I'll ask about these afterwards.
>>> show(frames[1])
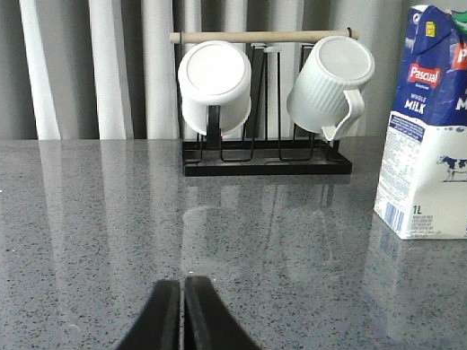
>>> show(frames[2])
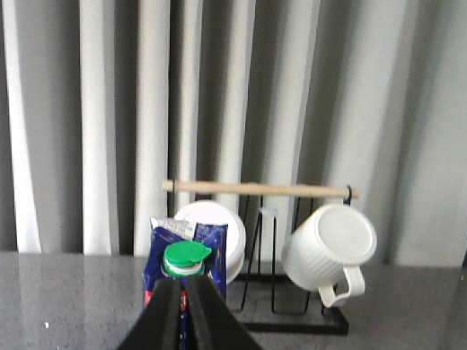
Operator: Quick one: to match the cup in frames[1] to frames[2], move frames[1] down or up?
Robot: Down.
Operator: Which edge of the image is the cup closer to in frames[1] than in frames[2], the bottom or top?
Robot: Top.
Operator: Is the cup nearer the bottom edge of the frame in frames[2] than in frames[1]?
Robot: Yes.
